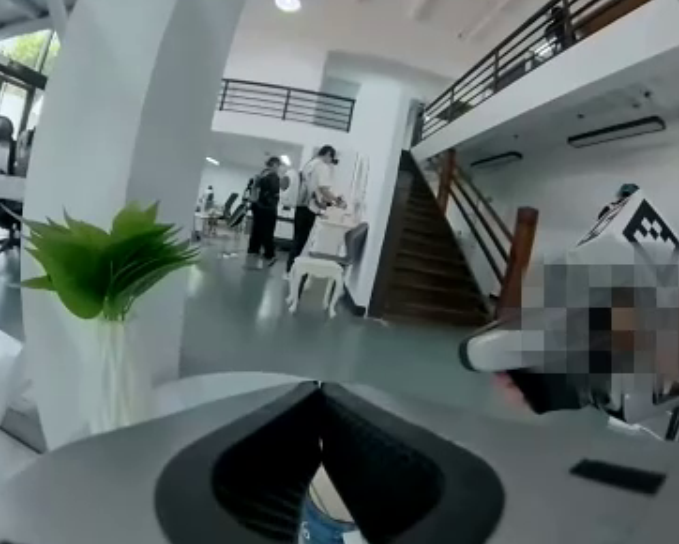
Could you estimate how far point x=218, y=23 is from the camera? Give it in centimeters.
39.5cm

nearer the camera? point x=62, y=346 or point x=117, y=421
point x=117, y=421

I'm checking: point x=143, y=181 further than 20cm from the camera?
yes

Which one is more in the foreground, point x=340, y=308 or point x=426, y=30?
point x=340, y=308

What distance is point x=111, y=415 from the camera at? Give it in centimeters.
22.6cm

